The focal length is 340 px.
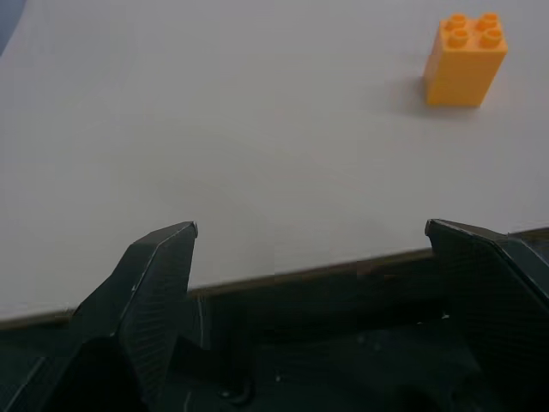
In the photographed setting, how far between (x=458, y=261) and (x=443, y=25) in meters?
0.141

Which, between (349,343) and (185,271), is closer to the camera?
(185,271)

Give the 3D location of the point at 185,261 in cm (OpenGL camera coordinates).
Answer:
(-2.4, -1.5, -9.2)

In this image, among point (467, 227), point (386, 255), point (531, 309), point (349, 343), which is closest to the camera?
point (531, 309)

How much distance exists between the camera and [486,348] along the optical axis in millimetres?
70

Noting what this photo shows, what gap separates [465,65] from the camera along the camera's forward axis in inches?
6.48

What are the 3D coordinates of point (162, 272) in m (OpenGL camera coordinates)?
(-0.024, -0.014, -0.073)

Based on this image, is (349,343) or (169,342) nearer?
(169,342)

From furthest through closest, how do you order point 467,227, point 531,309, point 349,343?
point 349,343 → point 467,227 → point 531,309

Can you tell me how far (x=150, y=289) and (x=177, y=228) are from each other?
30 mm

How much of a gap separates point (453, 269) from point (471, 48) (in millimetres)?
127

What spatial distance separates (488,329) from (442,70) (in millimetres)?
141

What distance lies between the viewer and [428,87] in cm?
18.1

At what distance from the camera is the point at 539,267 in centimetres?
6.3

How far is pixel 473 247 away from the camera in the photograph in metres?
0.076

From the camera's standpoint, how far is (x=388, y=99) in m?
0.187

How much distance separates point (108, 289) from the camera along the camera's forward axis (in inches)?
2.44

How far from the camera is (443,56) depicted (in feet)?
0.533

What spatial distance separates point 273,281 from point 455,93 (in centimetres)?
13.6

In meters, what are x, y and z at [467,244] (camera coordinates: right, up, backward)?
(0.045, -0.009, -0.078)

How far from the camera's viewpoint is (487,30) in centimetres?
16.1
